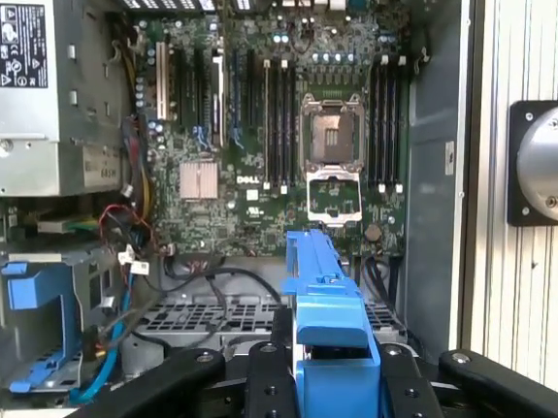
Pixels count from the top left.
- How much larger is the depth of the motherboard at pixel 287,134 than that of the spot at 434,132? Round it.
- About 3in.
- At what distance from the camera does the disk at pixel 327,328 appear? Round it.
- It's about 4in away.
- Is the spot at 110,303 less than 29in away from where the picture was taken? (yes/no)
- yes
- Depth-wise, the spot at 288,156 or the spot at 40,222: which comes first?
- The spot at 40,222 is closest.
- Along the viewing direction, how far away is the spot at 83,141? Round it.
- The spot at 83,141 sits about 14in away.
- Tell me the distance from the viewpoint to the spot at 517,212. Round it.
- Its depth is about 20in.
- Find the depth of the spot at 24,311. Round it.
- Its depth is about 15in.
